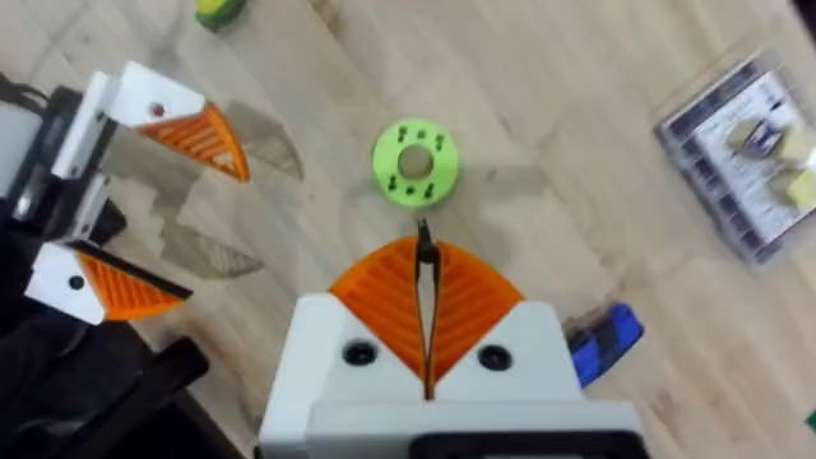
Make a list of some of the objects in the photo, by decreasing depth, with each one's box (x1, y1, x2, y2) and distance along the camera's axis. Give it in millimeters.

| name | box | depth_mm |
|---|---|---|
| blue and black tool | [567, 302, 644, 388] | 504 |
| green and yellow object | [372, 119, 459, 209] | 495 |

